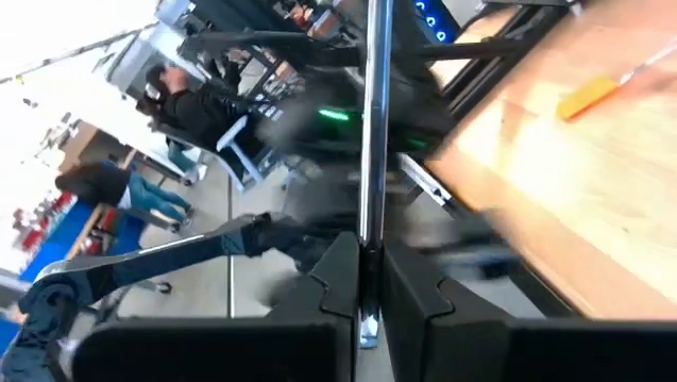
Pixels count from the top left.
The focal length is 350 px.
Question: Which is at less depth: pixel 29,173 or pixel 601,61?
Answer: pixel 601,61

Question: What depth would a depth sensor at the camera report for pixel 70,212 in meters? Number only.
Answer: 3.53

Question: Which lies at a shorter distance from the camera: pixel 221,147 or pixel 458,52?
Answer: pixel 458,52

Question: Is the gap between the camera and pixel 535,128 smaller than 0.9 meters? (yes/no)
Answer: Yes

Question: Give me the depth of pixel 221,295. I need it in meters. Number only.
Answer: 2.77

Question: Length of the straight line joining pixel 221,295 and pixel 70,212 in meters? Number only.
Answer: 2.08

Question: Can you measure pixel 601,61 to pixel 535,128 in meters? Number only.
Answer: 0.11

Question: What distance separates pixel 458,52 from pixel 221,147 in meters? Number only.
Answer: 1.76

